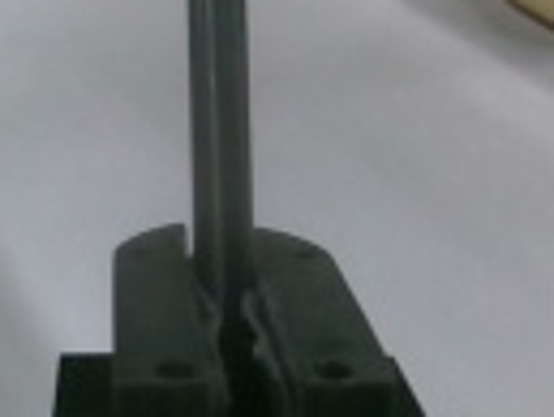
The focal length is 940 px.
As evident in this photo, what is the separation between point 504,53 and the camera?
315mm

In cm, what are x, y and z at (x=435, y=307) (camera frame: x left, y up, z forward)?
(-3.6, -2.3, 22.5)

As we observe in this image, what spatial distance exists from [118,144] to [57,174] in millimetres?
21

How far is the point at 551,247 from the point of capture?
0.242 meters

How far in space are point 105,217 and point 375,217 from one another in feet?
0.236

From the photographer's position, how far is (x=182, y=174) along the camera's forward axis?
0.874 feet

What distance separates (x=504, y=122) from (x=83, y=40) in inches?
5.70

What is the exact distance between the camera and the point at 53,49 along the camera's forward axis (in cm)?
32.4

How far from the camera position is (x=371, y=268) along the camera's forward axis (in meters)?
0.236

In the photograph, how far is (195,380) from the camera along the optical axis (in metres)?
0.075

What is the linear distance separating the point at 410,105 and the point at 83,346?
0.429ft

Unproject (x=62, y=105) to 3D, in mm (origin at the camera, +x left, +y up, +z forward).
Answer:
(69, 33, 296)

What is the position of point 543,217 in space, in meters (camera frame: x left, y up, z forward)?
(-0.066, -0.002, 0.251)

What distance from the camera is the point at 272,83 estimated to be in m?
0.304

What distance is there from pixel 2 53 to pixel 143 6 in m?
0.057

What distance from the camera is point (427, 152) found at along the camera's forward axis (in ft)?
0.898

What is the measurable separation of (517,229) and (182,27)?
14.4cm

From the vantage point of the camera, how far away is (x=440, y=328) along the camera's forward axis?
8.68 inches
